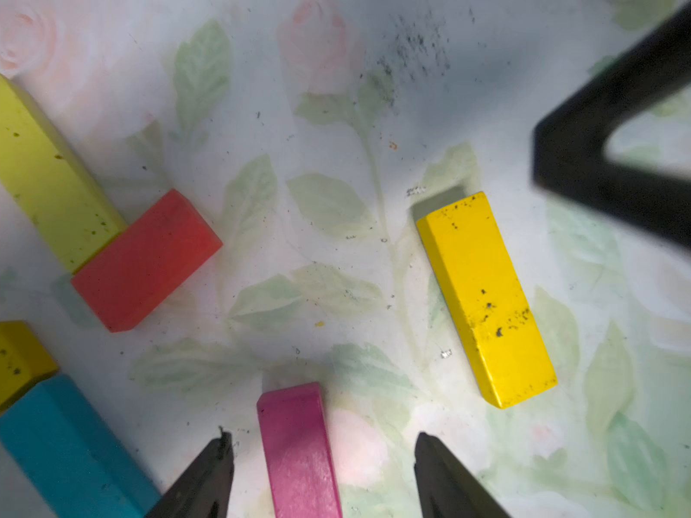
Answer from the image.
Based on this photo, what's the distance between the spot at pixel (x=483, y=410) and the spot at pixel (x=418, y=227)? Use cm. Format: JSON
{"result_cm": 8.8}
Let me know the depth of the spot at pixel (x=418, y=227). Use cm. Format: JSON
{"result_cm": 14.1}
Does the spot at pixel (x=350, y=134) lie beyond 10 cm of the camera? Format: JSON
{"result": true}
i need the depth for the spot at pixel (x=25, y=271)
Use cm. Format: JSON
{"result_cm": 12.7}
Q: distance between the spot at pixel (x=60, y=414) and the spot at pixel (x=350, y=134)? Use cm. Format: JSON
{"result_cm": 17.4}
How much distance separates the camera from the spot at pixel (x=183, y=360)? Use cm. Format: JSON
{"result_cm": 13.0}
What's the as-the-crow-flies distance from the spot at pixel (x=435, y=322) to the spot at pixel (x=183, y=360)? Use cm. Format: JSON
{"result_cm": 12.2}
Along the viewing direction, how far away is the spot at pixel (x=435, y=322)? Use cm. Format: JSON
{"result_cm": 14.4}
